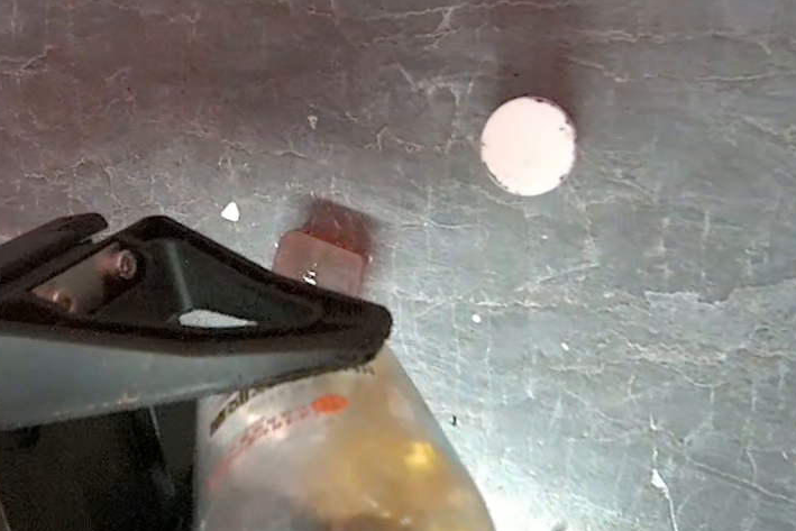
Question: Measure the width of the white round cap at <529, 145> from the image.
Answer: approx. 3.1 centimetres

Question: What is the distance between the camera and the white round cap at <529, 145>?
Answer: approx. 25.9 centimetres

